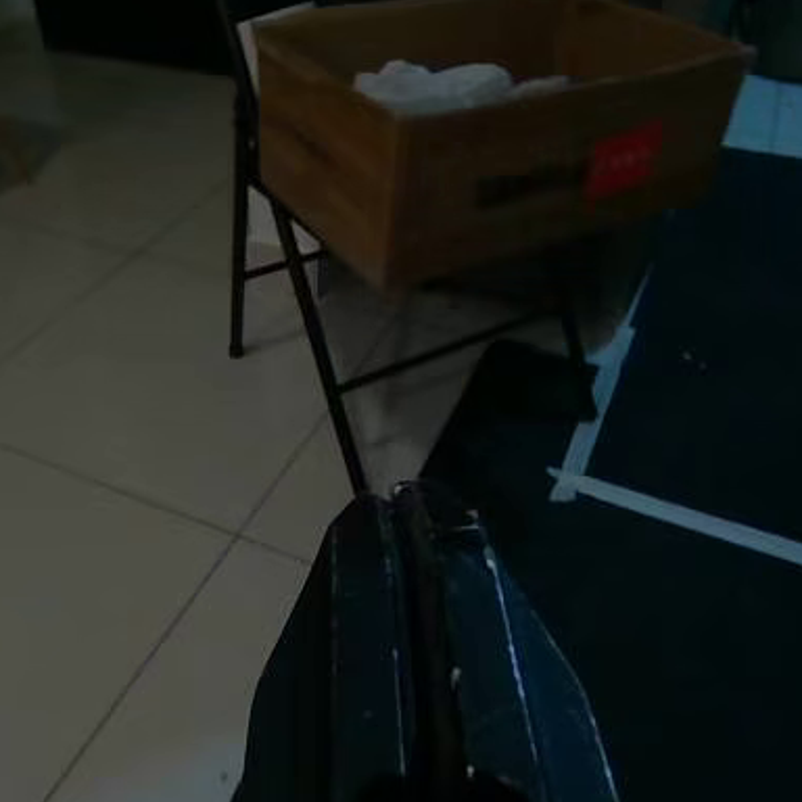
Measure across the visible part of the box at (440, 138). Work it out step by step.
True span ≈ 49.8 cm
Opposite edges: (262, 163), (734, 97)
Span in the image = √((734 − 262)² + (163 − 97)²) = 477 px
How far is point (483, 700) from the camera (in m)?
0.069
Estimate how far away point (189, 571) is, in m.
1.059
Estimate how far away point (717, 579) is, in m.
1.011
